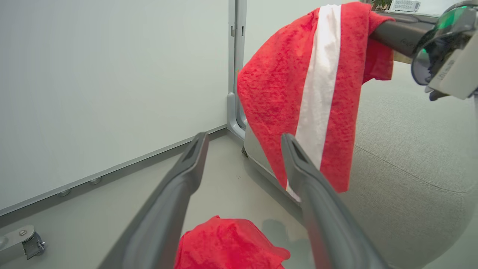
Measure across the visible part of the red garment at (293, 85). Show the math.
Real size ~ 14.2 cm
Opposite edges: (244, 66), (357, 110)
Apparent size = sqrt((357 - 244)**2 + (110 - 66)**2) = 121 px
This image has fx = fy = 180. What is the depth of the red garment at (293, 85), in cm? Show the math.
Distance = focal length * real size / apparent size = 180 * 14.2 / 121 = 21.1 cm
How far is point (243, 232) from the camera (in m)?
0.40
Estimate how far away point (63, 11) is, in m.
0.41
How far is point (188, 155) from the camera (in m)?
0.10
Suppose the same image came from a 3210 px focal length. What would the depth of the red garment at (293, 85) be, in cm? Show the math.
Distance = focal length * real size / apparent size = 3210 * 14.2 / 121 = 376.7 cm
